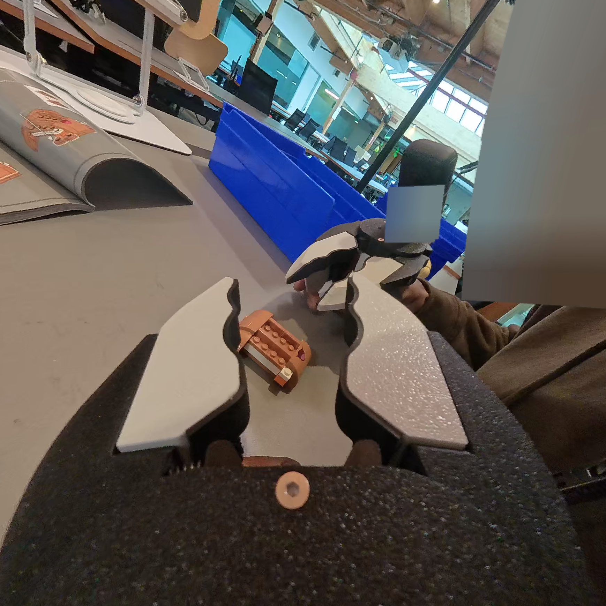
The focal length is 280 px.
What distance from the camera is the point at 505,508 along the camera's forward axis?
0.172 ft

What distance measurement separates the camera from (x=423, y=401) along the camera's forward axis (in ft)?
0.23

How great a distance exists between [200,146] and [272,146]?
0.835 ft

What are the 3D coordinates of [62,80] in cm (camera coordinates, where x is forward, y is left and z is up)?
(37.7, 33.7, 31.1)

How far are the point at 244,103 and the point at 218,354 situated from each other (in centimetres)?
309.1

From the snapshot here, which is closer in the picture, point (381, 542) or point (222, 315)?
point (381, 542)

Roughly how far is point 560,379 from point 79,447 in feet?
0.99

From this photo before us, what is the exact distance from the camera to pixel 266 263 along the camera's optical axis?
343 mm

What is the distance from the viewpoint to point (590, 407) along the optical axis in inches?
7.71

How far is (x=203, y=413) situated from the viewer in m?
0.07

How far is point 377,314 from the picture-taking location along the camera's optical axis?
3.96 inches

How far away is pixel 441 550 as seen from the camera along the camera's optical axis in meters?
0.04

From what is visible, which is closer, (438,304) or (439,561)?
(439,561)

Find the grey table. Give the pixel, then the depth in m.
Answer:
(69, 326), 0.155 m

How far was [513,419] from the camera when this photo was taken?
6.8 centimetres

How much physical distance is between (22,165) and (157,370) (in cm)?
25.5

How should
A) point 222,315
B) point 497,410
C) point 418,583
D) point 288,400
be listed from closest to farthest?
point 418,583, point 497,410, point 222,315, point 288,400

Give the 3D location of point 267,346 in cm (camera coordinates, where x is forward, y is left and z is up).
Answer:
(20.7, 2.7, -3.2)
